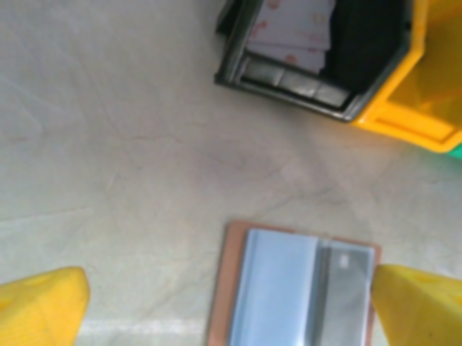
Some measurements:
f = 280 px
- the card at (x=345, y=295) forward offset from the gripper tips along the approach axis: 10.5 centimetres.
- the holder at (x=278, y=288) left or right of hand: Right.
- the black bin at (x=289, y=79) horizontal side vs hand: Right.
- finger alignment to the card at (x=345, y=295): 10.2 centimetres to the right, then 13.0 centimetres down.
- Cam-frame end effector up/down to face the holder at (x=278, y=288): Down.
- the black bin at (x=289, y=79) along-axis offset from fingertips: 14.4 centimetres.
